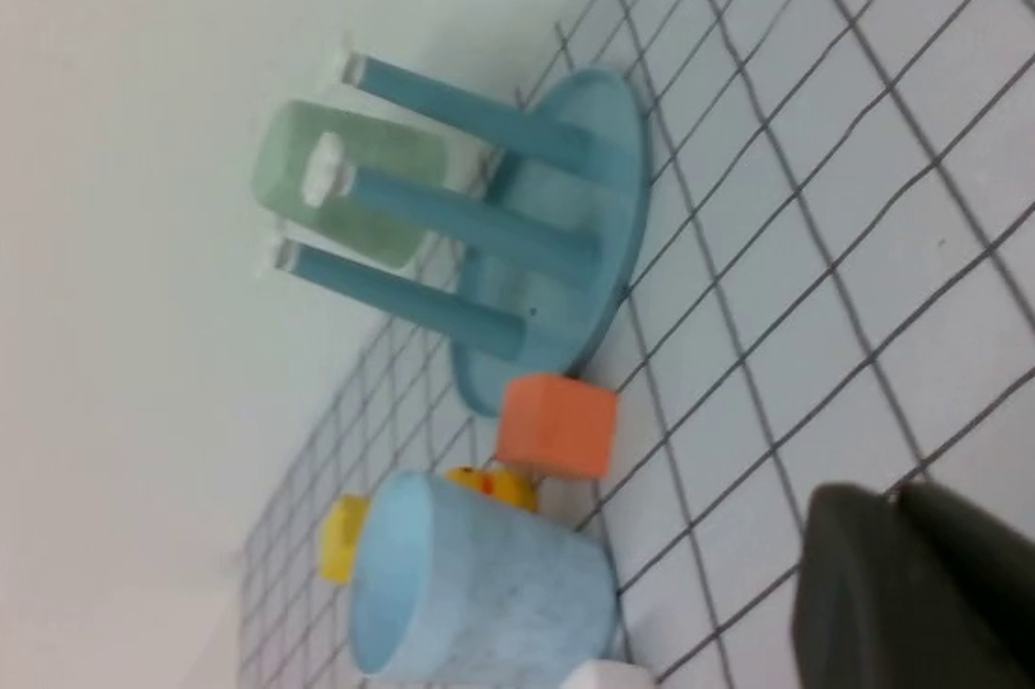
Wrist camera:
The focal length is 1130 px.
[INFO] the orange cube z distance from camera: 42.4 cm
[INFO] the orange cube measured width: 4.3 cm
